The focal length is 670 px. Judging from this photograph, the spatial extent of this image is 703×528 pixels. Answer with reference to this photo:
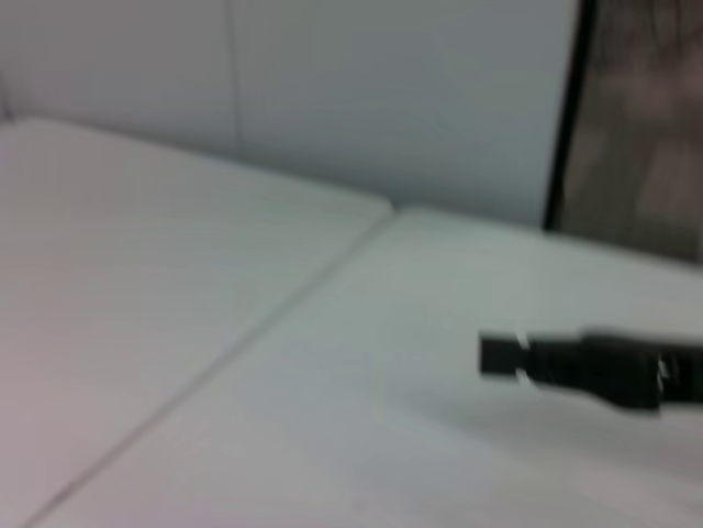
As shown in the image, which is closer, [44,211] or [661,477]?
[661,477]

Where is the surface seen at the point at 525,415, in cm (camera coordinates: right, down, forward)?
(12.3, 10.1, 45.7)

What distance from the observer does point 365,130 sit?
72.7cm

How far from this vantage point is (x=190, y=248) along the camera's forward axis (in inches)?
25.88

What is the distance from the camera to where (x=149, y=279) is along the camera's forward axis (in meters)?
0.599

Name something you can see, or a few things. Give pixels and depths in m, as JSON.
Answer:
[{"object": "tabletop", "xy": [221, 364], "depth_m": 0.495}]

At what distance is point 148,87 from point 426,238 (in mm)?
395

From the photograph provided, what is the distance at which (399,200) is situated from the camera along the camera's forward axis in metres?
0.750

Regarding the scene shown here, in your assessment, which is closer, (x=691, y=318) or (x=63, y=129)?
(x=691, y=318)

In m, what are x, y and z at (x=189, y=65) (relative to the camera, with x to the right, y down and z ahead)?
(-0.179, -0.234, 0.781)

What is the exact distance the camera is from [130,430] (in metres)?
0.432

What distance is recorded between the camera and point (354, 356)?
509mm

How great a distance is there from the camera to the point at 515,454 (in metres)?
0.424

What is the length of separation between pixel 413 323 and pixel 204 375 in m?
0.174

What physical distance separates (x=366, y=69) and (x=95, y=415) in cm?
43.3

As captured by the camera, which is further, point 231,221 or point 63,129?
point 63,129

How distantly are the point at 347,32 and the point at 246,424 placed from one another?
0.425m

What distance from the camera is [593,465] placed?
1.374 ft
